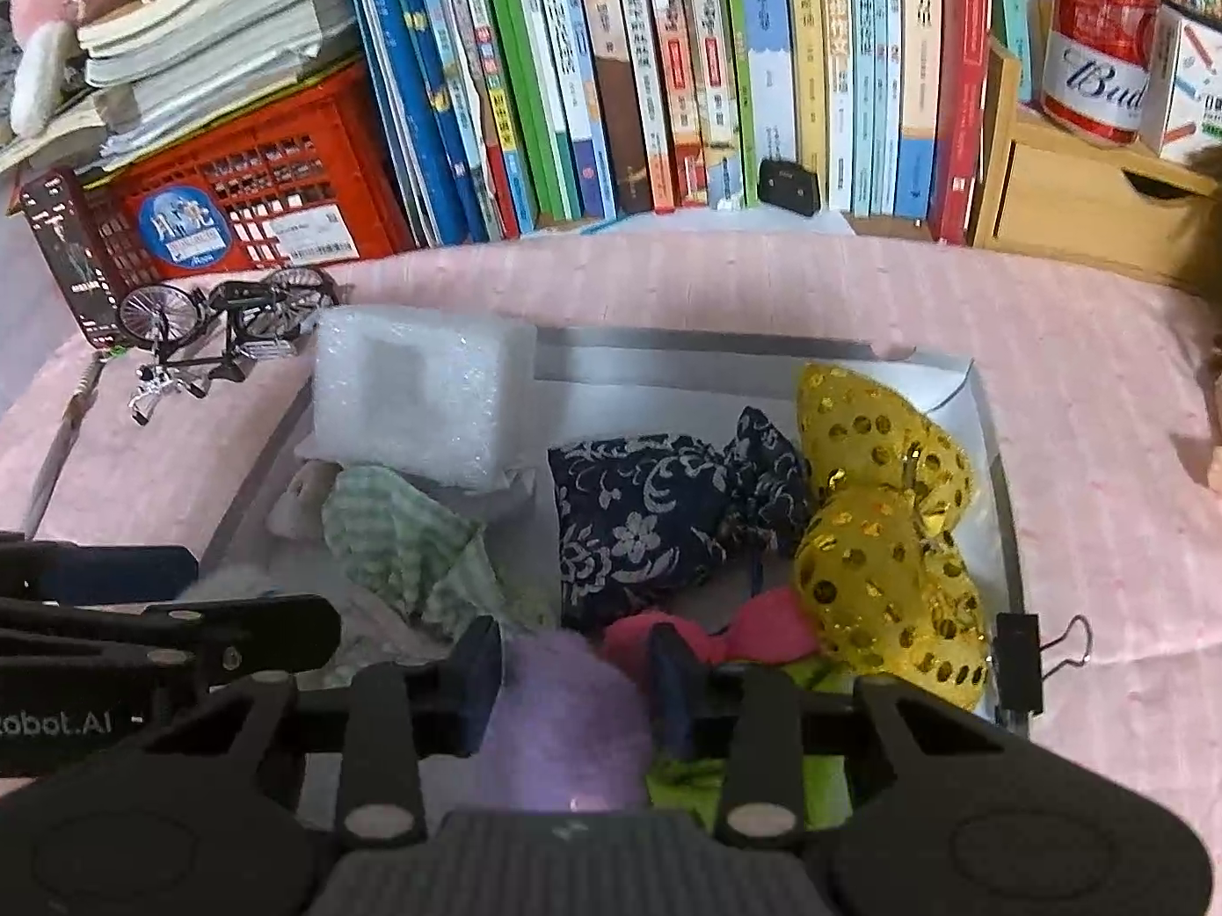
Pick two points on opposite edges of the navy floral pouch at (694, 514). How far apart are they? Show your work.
Physical size ≈ 8.6 cm
Edge pixels: (559, 543), (809, 491)
Size in pixels = √((809 − 559)² + (543 − 491)²) = 255 px
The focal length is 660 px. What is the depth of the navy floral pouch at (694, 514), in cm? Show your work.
Distance = focal length × physical size ÷ size in pixels = 660 × 8.6 ÷ 255 = 22.3 cm
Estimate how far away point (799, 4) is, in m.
0.285
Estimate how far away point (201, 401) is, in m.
0.361
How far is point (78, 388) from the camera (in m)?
0.396
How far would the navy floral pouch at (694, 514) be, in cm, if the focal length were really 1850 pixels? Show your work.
Distance = focal length × physical size ÷ size in pixels = 1850 × 8.6 ÷ 255 = 62.4 cm
